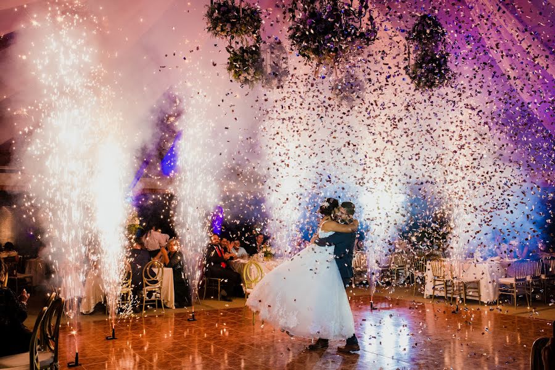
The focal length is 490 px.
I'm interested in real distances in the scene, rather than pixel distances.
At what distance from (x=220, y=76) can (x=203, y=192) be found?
18.9 ft

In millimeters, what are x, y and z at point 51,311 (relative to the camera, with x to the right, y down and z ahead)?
(-1575, 883, 3393)

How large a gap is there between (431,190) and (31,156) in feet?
34.2

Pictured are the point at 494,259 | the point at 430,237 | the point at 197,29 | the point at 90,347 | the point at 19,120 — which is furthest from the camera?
the point at 430,237

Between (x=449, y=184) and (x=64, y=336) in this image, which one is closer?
(x=64, y=336)

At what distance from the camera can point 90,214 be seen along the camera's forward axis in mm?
12180

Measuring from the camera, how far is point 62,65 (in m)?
7.54

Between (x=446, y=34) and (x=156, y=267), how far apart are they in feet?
19.3

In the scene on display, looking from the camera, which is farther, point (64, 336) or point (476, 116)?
point (476, 116)

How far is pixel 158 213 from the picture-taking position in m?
14.6

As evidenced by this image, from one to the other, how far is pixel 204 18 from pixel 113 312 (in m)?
3.99

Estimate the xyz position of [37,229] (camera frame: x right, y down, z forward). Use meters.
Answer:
(-6.80, 1.27, 13.79)

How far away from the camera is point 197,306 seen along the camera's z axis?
8516 mm

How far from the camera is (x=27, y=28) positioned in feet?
22.2

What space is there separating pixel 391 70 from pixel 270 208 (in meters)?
7.58

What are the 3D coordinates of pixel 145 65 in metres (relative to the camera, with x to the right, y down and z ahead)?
(-2.04, -1.85, 7.50)

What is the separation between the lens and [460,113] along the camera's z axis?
30.5 feet

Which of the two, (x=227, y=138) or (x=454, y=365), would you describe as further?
(x=227, y=138)

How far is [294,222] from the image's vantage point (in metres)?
13.9

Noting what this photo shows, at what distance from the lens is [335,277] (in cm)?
527

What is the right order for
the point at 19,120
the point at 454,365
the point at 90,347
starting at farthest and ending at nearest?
1. the point at 19,120
2. the point at 90,347
3. the point at 454,365

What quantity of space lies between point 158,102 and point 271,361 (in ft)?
30.3

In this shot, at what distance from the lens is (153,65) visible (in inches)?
296
